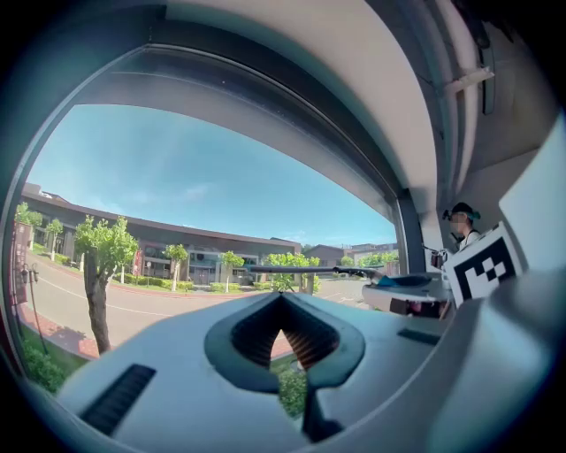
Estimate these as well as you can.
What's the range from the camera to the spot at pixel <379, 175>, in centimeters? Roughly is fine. 68 centimeters
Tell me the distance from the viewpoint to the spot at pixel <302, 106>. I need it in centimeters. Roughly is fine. 36 centimeters
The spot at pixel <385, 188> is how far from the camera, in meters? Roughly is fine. 0.80 meters
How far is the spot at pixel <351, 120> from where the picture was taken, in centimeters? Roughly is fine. 42 centimeters
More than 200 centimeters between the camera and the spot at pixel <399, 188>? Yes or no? No
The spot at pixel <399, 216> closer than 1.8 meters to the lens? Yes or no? Yes
